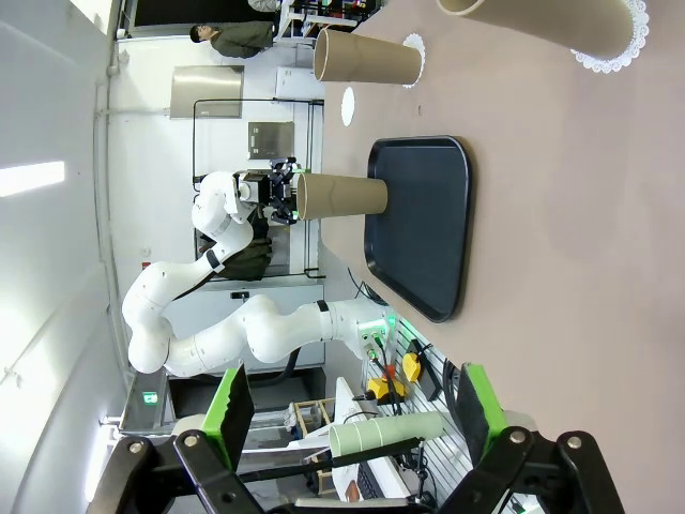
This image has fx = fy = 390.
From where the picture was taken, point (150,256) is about 409 cm away.
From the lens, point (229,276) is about 416 cm away.
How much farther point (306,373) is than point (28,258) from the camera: 347 cm.
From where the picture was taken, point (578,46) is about 23 cm away.
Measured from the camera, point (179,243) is 416 cm away.
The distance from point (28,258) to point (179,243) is 218 cm.
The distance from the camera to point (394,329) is 103 cm.
